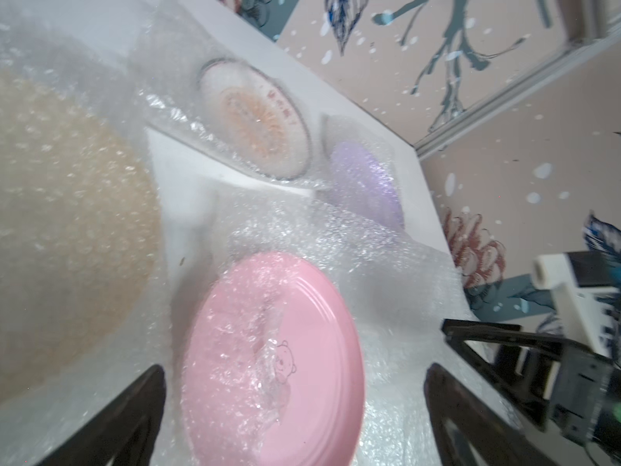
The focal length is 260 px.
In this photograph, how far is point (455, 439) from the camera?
85 mm

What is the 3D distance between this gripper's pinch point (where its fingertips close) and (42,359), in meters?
0.139

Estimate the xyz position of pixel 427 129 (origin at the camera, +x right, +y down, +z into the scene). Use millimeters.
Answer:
(356, -299, 824)

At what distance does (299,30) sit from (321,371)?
56.7 cm

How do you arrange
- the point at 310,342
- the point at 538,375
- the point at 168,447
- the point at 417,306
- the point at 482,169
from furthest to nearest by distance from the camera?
1. the point at 482,169
2. the point at 417,306
3. the point at 310,342
4. the point at 538,375
5. the point at 168,447

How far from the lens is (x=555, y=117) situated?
642 mm

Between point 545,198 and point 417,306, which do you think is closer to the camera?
point 417,306

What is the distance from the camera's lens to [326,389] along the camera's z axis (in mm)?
287

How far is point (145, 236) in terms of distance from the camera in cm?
18.6

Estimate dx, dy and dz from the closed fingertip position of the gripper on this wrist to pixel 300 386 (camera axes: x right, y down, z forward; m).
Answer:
(-0.005, 0.096, 0.169)

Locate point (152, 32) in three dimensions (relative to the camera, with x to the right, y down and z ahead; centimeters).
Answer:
(-18.6, -22.0, 29.0)

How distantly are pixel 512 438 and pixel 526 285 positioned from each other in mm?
725

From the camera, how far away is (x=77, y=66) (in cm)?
17.7

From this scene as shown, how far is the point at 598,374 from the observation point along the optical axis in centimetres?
19.8

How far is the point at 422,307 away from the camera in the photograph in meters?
0.499

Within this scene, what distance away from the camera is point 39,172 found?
152mm

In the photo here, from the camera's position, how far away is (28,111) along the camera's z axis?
0.155 meters

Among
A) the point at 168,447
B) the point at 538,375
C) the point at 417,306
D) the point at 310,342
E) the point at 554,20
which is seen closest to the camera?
the point at 168,447

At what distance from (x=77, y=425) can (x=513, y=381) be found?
0.307 metres

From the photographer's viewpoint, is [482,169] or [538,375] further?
[482,169]

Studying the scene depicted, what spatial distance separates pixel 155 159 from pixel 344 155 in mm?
294

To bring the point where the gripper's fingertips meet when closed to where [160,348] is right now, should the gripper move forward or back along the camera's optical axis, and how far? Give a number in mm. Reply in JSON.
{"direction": "forward", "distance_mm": 98}

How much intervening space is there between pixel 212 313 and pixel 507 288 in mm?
709

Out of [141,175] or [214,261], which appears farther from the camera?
[214,261]

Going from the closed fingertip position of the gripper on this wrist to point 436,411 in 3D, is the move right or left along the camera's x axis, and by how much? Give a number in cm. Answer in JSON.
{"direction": "right", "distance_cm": 4.8}

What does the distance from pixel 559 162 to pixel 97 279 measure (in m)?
0.851

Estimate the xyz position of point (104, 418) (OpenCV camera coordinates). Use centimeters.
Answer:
(-5.5, 4.6, 6.6)
